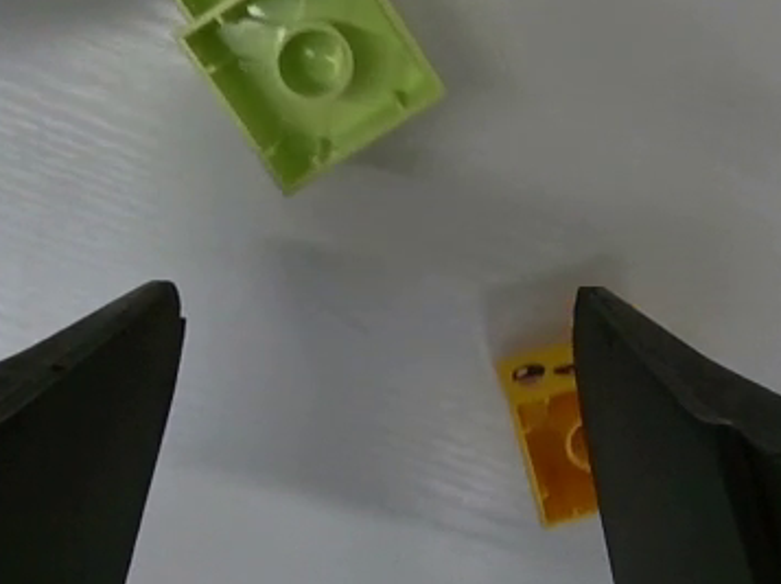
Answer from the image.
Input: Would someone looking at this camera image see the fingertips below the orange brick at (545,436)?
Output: No.
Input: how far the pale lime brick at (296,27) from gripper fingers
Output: 4.8 centimeters.
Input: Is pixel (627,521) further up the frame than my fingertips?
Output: No.
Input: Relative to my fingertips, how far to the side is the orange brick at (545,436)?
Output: 3.5 centimeters to the right.
